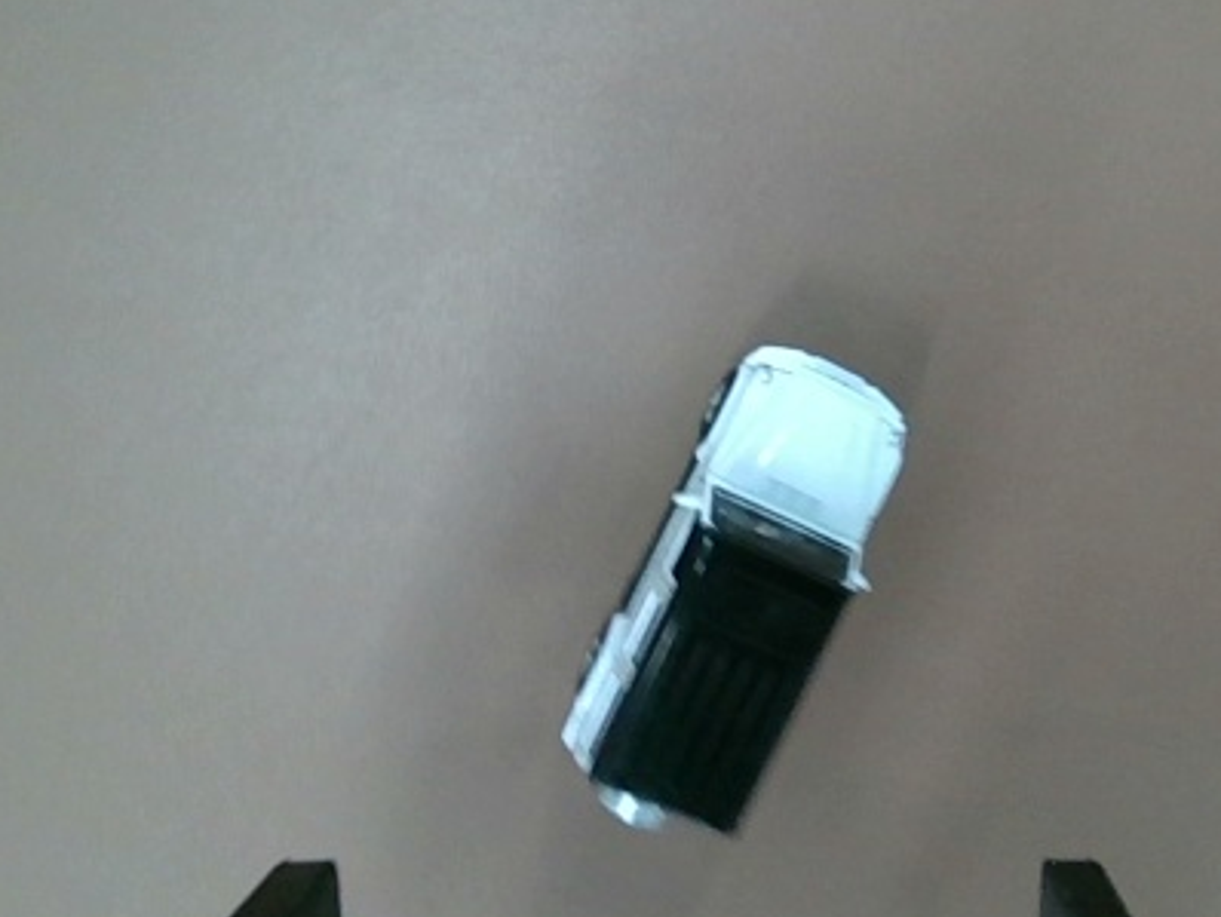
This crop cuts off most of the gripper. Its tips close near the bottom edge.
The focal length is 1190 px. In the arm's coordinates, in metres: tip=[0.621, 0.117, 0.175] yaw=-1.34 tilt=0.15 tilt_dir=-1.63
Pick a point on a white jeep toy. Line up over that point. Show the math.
White jeep toy: at (731, 599)
Spot straight below the gripper: (650, 612)
Error right in the picture ≈ 0.020 m
Error up in the picture ≈ 0.003 m
Picture right, in the arm's axes = (cos(yaw), sin(yaw)) = (cos(-1.34), sin(-1.34)) = (0.229, -0.973)
Picture up, in the arm's axes = (-sin(yaw), cos(yaw)) = (0.973, 0.229)
Move = error right * picture right + error up * picture up = 0.020 * (0.229, -0.973) + 0.003 * (0.973, 0.229) = (0.007, -0.019) m
Target = tip + move = (0.621, 0.117) + (0.007, -0.019) = (0.628, 0.098) m
Distance to move = sqrt(0.007^2 + (-0.019)^2) = 0.02025 m
Lined up before moving (within 0.02 m)? 0.02025 >= 0.02, so no
